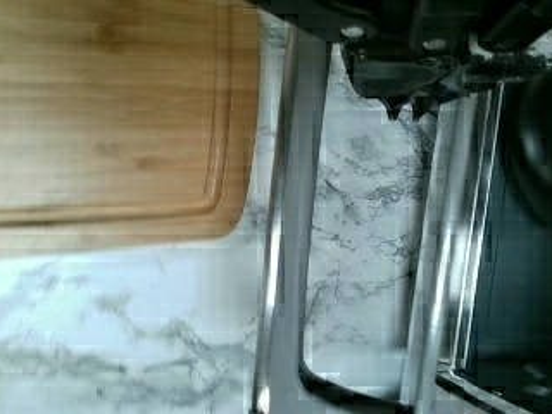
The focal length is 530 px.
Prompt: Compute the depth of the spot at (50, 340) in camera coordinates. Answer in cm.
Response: Approximately 29cm

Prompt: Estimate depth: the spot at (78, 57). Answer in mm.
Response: Approximately 263mm

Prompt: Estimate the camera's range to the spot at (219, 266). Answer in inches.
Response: Approximately 12in

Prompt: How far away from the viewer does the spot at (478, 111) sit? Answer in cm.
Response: Approximately 32cm

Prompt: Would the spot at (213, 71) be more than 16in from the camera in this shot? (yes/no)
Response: No

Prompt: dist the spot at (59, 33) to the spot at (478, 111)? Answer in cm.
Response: Approximately 23cm

